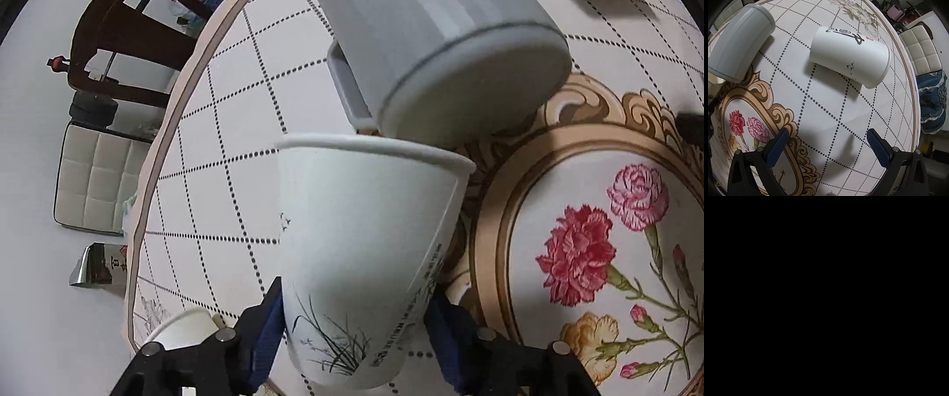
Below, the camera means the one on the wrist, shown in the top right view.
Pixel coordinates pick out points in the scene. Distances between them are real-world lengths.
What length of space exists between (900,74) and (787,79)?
258mm

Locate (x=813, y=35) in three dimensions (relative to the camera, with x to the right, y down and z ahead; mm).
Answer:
(-25, -116, 130)

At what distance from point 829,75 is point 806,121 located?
7.5cm

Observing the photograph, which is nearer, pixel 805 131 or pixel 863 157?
pixel 805 131

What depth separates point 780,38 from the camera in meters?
0.117

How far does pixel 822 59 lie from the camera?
99 mm

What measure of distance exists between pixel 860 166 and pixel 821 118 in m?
0.134

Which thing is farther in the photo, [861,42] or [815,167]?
[815,167]

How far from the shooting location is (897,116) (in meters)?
0.171

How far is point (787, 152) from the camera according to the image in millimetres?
119

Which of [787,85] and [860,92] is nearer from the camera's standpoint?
[787,85]

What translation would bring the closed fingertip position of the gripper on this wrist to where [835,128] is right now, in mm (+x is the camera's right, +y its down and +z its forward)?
(11, 3, 8)

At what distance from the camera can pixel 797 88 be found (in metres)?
0.125

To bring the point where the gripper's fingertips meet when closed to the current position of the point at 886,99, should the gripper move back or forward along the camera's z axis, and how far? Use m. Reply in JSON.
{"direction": "forward", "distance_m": 0.033}

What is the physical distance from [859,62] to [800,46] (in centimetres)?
9.9

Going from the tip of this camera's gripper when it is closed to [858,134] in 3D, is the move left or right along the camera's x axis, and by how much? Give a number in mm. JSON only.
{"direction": "right", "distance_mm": 51}

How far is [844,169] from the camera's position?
0.140 meters

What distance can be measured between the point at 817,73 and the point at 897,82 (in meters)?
0.184

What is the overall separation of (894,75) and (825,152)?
218 millimetres

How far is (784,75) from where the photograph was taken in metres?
0.121

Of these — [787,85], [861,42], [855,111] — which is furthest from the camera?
[855,111]

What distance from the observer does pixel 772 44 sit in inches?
4.47

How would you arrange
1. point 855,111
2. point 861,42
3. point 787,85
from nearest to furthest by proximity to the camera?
point 861,42
point 787,85
point 855,111

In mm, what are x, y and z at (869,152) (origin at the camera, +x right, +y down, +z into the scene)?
(83, 101, 152)

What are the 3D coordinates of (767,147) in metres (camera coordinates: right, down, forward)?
(-0.058, 0.043, 0.066)

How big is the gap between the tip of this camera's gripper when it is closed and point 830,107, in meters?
0.029

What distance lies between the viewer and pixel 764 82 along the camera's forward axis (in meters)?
0.113
